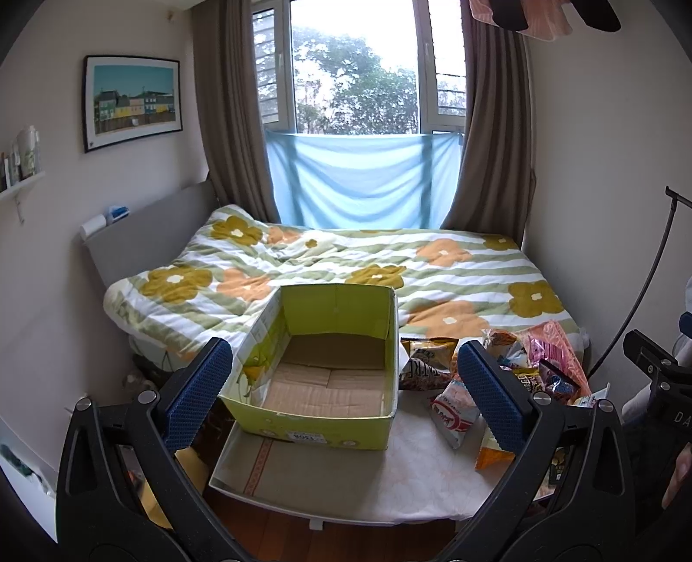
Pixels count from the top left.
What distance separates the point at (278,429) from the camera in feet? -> About 1.1 feet.
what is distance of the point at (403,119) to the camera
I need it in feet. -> It's 4.9 feet away.
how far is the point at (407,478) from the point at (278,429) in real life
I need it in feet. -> Close to 0.7 feet.
